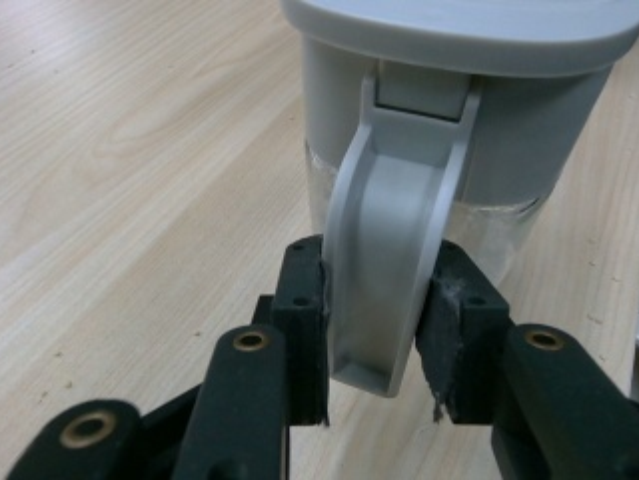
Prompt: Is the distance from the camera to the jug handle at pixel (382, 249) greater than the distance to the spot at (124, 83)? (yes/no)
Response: no

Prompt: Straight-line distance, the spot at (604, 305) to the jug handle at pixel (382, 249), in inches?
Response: Around 5.2 in, point to point.

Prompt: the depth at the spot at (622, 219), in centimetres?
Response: Looks like 19.2 cm.

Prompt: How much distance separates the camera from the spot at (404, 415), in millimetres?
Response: The camera is 145 mm from the spot at (404, 415).

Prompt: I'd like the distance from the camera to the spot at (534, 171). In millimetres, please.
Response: Around 102 mm.

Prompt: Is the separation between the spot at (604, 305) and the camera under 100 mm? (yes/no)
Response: no

